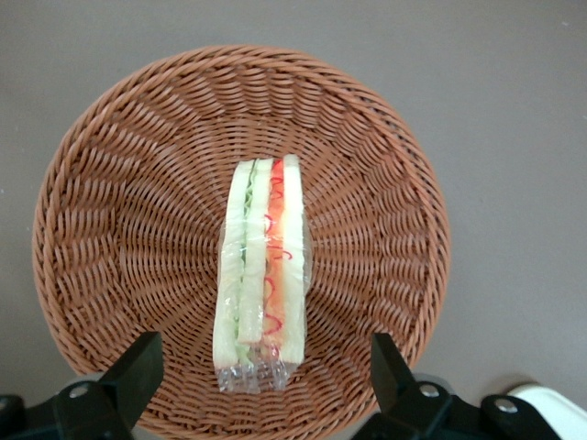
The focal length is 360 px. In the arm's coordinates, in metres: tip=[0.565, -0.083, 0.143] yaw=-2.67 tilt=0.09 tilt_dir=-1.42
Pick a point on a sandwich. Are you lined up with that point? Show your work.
Sandwich: pixel (263, 275)
Where the gripper would land: (271, 321)
Offset right in the picture ≈ -0.005 m
Offset up in the picture ≈ 0.021 m
Picture right, in the arm's axes = (cos(yaw), sin(yaw)) = (cos(-2.67), sin(-2.67)) = (-0.891, -0.454)
Picture up, in the arm's axes = (-sin(yaw), cos(yaw)) = (0.454, -0.891)
Move = offset right × picture right + offset up × picture up = -0.005 × (-0.891, -0.454) + 0.021 × (0.454, -0.891) = (0.014, -0.016) m
Goal = tip + move = (0.565, -0.083) + (0.014, -0.016) = (0.579, -0.099) m
Length of the move = √(0.014² + (-0.016)²) = 0.021 m
Lined up (within 0.02 m)? 0.021 ≥ 0.02, so no
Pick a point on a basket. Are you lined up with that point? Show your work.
Basket: pixel (120, 183)
Where the gripper would land: (271, 321)
Offset right in the picture ≈ -0.123 m
Offset up in the picture ≈ 0.076 m
Picture right, in the arm's axes = (cos(yaw), sin(yaw)) = (cos(-2.67), sin(-2.67)) = (-0.891, -0.454)
Picture up, in the arm's axes = (-sin(yaw), cos(yaw)) = (0.454, -0.891)
Move = offset right × picture right + offset up × picture up = -0.123 × (-0.891, -0.454) + 0.076 × (0.454, -0.891) = (0.144, -0.012) m
Goal = tip + move = (0.565, -0.083) + (0.144, -0.012) = (0.709, -0.095) m
Length of the move = √(0.144² + (-0.012)²) = 0.144 m
Lined up (within 0.02 m)? 0.144 ≥ 0.02, so no
